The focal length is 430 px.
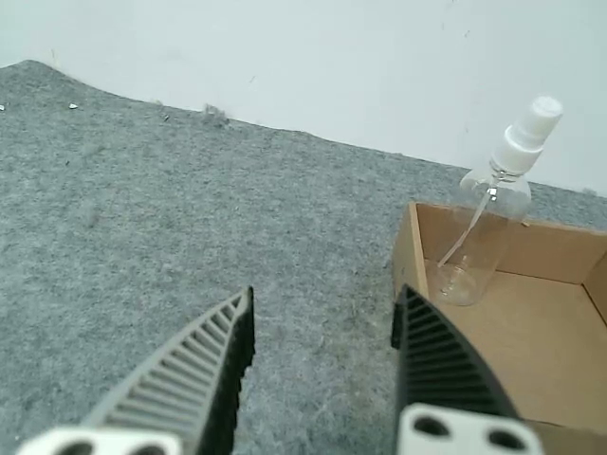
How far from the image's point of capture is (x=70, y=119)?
1.307 feet

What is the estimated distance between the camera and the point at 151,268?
275 millimetres

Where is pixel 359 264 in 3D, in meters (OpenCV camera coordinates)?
(0.040, 0.024, 0.298)

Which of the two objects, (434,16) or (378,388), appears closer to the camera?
(378,388)

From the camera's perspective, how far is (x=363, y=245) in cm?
31.3

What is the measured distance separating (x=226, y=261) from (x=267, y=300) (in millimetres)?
42

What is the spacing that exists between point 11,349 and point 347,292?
7.52 inches

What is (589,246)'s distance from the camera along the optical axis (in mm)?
296

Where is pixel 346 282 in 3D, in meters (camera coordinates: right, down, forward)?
(0.029, 0.035, 0.283)

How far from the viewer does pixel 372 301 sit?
0.900 feet

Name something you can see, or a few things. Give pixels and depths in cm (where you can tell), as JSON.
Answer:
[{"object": "capped bottle", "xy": [489, 223], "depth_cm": 27.1}, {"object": "box", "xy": [542, 323]}]

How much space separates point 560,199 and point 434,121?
0.481ft

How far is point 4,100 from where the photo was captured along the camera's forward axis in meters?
0.406

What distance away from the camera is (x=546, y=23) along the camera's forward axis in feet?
1.187

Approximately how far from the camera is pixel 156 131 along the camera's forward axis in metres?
0.408

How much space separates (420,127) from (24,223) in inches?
14.39

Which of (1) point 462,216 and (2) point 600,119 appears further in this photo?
(2) point 600,119

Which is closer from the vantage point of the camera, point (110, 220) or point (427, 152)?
point (110, 220)
